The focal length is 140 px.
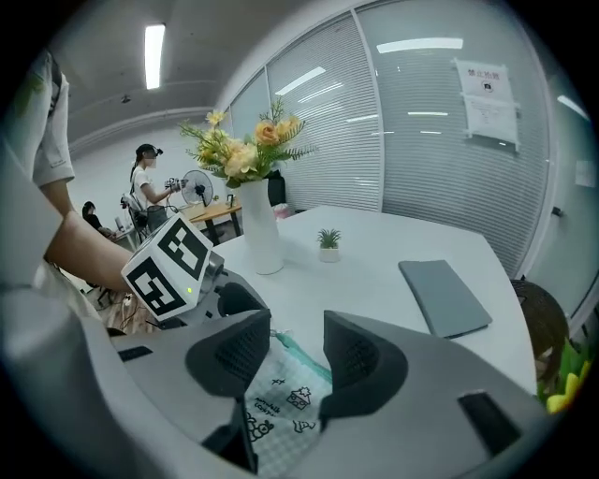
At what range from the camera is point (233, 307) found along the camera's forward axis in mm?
196

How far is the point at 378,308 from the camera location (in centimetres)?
23.3

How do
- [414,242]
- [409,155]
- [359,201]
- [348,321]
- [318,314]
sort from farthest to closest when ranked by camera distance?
1. [359,201]
2. [409,155]
3. [414,242]
4. [318,314]
5. [348,321]

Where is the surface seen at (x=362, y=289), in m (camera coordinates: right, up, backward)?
(0.144, -0.104, -0.283)

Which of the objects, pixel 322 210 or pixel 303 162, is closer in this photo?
pixel 322 210

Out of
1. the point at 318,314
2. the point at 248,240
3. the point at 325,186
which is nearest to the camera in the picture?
the point at 318,314

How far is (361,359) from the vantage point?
0.06m

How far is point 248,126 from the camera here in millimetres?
1536

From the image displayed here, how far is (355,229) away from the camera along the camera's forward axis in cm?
56.1

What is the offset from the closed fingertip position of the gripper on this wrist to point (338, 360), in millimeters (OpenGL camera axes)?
(37, -33, 25)

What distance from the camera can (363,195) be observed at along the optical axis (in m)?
0.94

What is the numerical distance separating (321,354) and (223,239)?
2601 mm

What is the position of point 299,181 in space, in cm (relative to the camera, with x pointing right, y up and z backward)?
(3.1, 59.6, -132.0)

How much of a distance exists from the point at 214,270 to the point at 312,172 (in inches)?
48.92

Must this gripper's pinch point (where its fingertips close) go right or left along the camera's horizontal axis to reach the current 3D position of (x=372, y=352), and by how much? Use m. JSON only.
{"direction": "right", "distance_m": 0.046}

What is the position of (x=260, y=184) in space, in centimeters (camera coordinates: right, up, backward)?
(-7.5, 11.8, -27.6)

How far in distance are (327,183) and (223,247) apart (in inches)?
37.51

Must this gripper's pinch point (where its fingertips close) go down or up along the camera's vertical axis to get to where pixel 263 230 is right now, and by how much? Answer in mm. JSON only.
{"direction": "up", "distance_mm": 79}

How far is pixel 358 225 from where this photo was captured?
593 mm

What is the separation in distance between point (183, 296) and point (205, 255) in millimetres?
58

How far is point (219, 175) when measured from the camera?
0.25 metres

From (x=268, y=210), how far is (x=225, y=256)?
0.930 ft

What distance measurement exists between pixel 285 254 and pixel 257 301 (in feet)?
0.82

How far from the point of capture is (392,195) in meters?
0.81

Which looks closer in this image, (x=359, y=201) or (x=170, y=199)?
(x=359, y=201)

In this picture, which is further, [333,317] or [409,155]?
[409,155]

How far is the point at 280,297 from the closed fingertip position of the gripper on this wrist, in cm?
20.1
